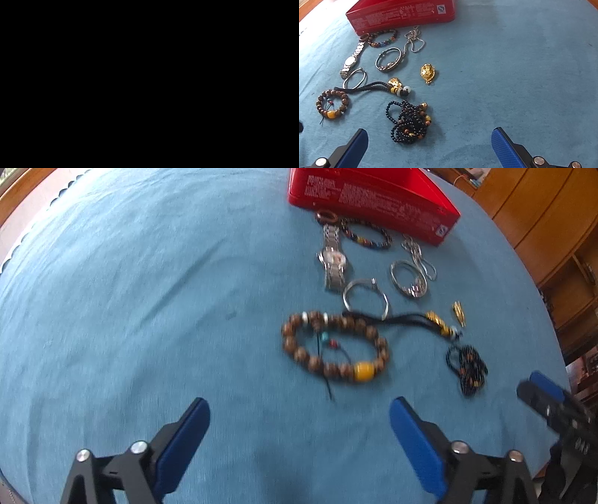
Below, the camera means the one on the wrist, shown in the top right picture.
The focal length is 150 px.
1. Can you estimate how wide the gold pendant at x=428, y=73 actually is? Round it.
roughly 2 centimetres
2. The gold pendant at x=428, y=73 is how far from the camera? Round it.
roughly 21 centimetres
